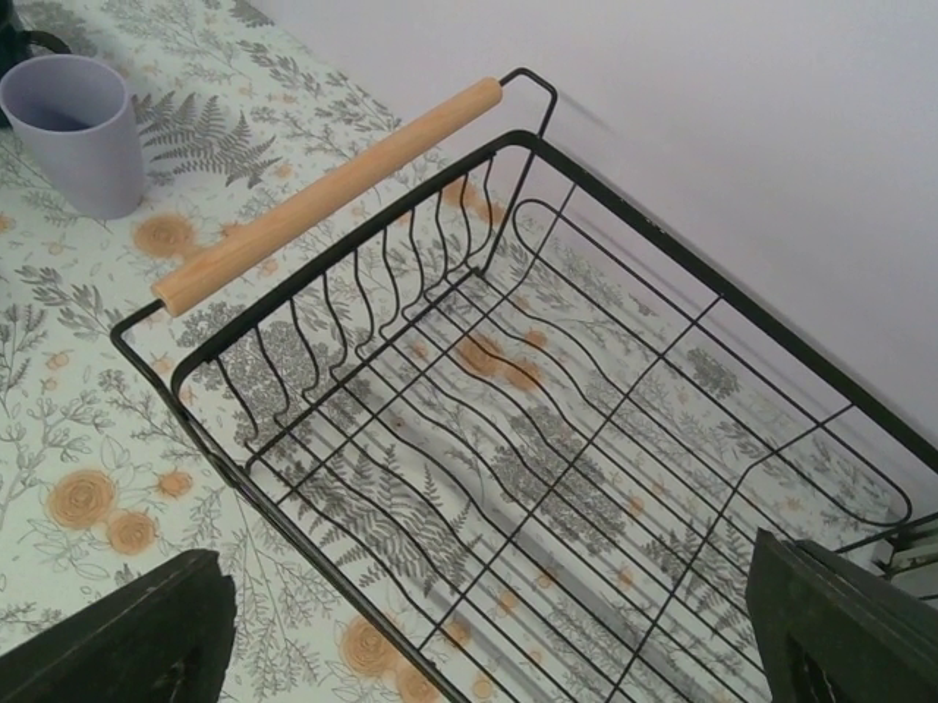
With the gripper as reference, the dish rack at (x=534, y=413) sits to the right.
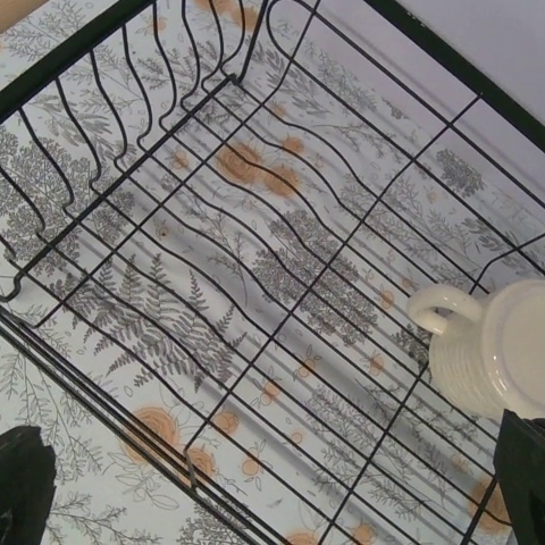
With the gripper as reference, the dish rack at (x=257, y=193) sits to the left.
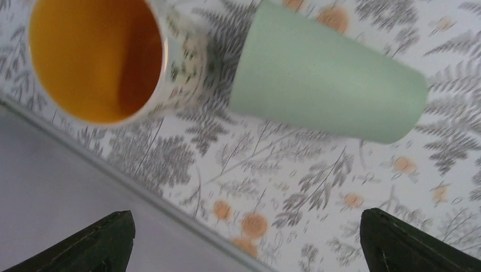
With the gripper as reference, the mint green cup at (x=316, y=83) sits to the right.
